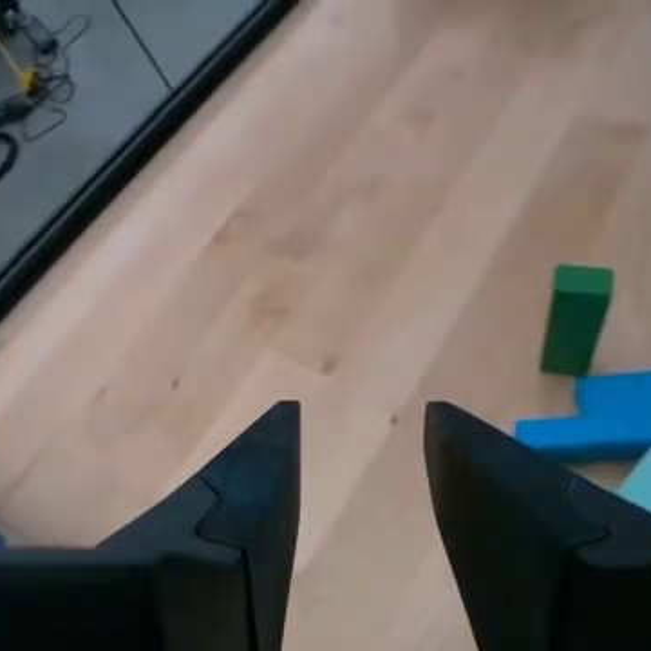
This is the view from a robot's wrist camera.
- depth reading for the green bar near (581, 292): 247mm.
- width of the green bar near (581, 292): 24mm.
